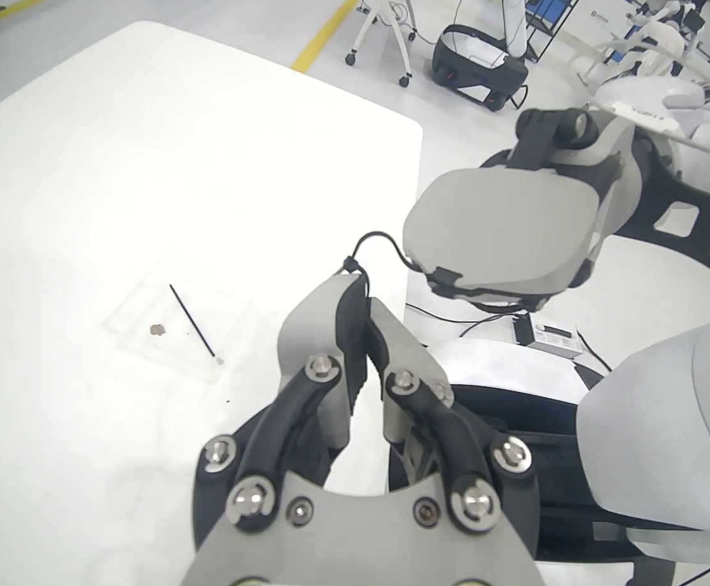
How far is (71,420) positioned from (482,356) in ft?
2.353

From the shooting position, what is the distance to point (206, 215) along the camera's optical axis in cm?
37.4

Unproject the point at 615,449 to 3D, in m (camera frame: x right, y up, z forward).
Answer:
(0.284, -0.171, 0.303)

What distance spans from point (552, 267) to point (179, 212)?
399 mm

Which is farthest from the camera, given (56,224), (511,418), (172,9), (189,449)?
(172,9)

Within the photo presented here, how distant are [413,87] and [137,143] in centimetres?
241.9

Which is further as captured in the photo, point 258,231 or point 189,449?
point 258,231

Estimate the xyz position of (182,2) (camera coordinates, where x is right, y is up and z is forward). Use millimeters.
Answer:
(-1222, 2050, 2040)

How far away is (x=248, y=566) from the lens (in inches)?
2.00

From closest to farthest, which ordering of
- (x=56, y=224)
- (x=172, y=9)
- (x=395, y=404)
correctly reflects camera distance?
(x=395, y=404), (x=56, y=224), (x=172, y=9)

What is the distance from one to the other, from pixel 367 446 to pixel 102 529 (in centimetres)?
21.7

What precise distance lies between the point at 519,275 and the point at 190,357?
29.5 centimetres

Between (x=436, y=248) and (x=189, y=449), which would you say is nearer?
(x=436, y=248)

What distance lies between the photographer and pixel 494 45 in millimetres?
2141

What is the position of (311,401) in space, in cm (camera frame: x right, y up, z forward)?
(-1.1, -2.9, 8.0)

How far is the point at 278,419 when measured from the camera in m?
0.074

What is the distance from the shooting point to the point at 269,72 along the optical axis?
576mm

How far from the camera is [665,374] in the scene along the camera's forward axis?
0.270 meters

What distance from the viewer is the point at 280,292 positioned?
0.348 m

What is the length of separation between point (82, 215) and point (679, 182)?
50.6 cm

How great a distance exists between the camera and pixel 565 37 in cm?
352.0

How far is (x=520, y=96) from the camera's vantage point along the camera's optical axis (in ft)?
8.723
